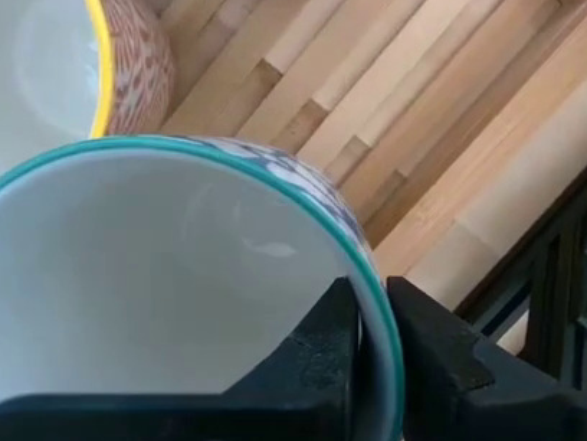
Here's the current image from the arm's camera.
Tell me the distance from the camera to point (x=351, y=304).
A. 6.4 in B. 3.5 in C. 11.5 in D. 21.0 in
B
Which one is closer up, point (x=344, y=43) or point (x=370, y=434)?
A. point (x=344, y=43) B. point (x=370, y=434)
B
how far away is point (x=573, y=120) from the camera in this shot
A. 16.4 in B. 9.0 in C. 29.9 in
B
Which is at a greater distance from the camera, point (x=556, y=3) or point (x=223, y=408)?
A. point (x=223, y=408) B. point (x=556, y=3)
B
please estimate depth for point (x=30, y=144)
A. 5.4 in B. 8.3 in
B
